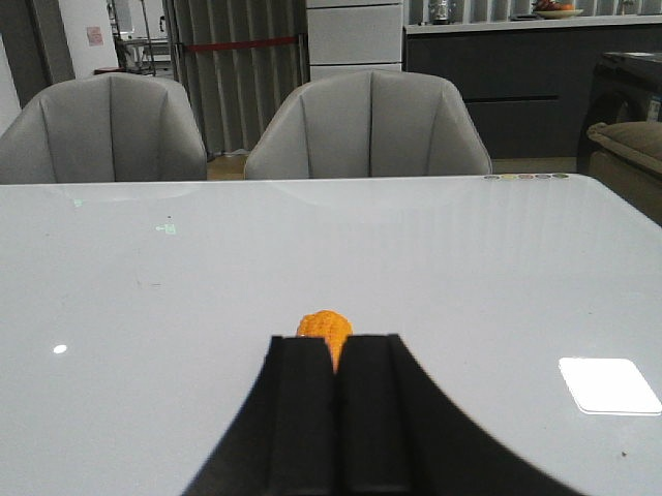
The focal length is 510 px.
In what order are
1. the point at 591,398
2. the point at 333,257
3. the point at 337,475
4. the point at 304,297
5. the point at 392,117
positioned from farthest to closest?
the point at 392,117 > the point at 333,257 > the point at 304,297 > the point at 591,398 > the point at 337,475

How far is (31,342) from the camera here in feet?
1.535

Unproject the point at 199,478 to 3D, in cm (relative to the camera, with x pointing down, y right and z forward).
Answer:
(3.4, -1.8, 7.3)

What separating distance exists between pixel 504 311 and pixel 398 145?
0.602m

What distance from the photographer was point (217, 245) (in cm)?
66.0

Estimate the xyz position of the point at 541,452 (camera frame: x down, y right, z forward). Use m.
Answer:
(0.140, 0.138, 0.332)

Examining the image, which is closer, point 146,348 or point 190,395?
point 190,395

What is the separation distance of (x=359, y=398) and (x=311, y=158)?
98.3 cm

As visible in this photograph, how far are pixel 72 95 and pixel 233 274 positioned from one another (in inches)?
33.66

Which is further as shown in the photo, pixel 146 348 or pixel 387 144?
pixel 387 144

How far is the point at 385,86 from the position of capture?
105.0cm

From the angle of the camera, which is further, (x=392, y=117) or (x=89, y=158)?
(x=89, y=158)

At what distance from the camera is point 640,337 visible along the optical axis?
44.2cm

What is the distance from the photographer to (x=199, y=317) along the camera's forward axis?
0.497 m

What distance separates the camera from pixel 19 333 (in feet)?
1.595

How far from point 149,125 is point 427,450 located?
3.981ft

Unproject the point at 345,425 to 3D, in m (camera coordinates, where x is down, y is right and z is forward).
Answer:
(0.033, 0.003, 0.090)

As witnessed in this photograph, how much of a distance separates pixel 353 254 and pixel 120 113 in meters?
0.840

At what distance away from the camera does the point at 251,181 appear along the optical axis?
91.3cm

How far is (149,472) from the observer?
0.329 m

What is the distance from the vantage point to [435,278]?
554mm

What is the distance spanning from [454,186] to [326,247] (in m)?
0.306

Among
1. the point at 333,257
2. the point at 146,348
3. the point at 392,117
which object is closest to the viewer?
the point at 146,348
